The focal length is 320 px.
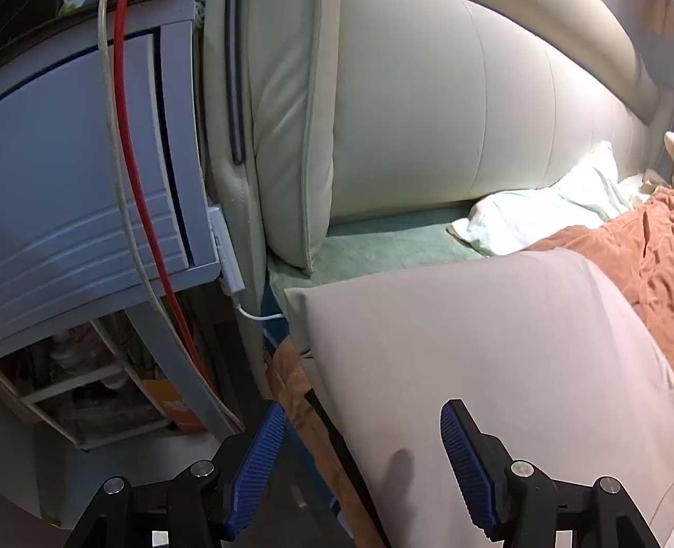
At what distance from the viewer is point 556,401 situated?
17.3 cm

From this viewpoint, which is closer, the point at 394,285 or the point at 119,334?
the point at 394,285

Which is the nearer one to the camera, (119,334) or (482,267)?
(482,267)

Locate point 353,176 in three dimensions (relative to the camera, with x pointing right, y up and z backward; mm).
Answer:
(19, 124, -395)

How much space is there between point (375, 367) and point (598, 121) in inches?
33.93

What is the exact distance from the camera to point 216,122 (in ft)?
0.884

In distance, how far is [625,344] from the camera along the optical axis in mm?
208

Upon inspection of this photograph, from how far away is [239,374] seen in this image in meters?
0.673

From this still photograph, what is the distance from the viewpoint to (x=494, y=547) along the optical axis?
106mm

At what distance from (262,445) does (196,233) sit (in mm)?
178

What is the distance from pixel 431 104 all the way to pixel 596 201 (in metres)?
0.576

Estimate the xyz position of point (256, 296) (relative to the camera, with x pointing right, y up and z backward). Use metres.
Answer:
(-0.096, -0.025, -0.373)

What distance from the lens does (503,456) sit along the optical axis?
7.0 cm

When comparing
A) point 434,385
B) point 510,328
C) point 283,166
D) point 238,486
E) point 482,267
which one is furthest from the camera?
point 283,166

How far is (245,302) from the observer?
381 mm

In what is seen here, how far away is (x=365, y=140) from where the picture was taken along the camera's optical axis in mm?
372

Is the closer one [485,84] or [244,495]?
[244,495]

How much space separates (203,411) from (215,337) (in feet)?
1.185

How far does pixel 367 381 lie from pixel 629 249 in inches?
30.03

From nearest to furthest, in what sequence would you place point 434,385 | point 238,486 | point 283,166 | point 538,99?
point 238,486, point 434,385, point 283,166, point 538,99

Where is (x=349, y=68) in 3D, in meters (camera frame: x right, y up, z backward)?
(0.010, 0.238, -0.316)

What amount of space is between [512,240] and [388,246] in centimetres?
22.7

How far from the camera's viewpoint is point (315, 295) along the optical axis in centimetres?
21.7
